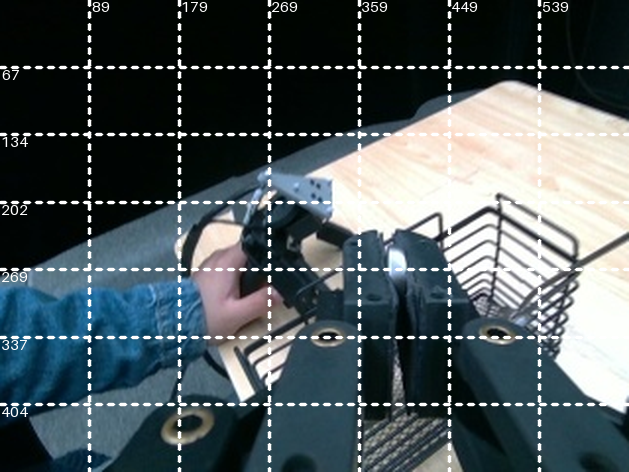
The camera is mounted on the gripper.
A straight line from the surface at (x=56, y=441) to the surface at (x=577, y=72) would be 1.91 m long.
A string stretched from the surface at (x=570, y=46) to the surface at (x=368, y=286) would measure 1.77 m.
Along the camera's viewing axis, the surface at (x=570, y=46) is 1.44 m out.
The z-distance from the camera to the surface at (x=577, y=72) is 1.39 m.
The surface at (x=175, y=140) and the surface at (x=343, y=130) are 0.59 m apart.
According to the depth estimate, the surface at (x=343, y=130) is 1.61 m from the camera.
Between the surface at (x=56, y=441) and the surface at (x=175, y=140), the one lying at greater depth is the surface at (x=175, y=140).
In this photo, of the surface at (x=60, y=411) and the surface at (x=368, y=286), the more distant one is the surface at (x=60, y=411).
